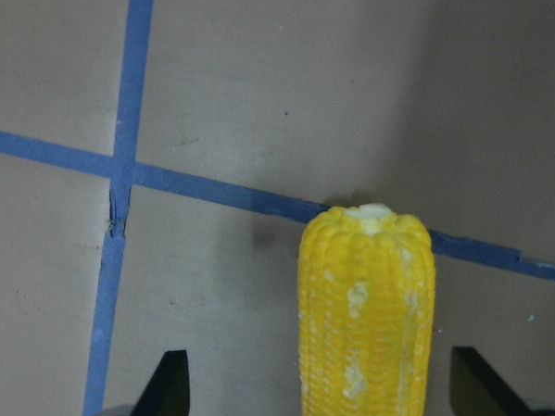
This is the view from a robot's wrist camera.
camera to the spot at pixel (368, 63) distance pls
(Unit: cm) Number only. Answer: 16.7
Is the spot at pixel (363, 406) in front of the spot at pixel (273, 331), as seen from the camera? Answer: yes
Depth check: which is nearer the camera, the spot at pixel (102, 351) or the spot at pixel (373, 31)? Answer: spot at pixel (373, 31)
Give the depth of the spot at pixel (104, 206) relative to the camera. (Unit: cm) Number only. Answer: 19.1
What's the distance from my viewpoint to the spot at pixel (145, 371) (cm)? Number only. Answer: 21.1
